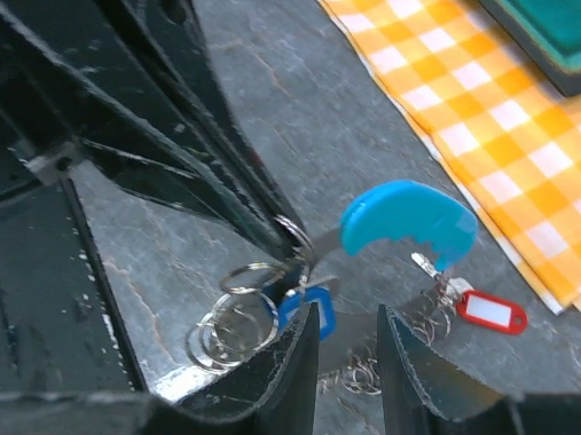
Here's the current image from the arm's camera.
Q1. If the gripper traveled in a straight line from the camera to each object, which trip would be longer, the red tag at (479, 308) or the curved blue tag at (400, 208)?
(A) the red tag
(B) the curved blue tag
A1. A

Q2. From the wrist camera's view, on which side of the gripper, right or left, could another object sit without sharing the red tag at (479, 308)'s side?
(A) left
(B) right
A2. A

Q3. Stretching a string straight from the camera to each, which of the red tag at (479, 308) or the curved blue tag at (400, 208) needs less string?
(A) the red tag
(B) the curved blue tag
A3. B

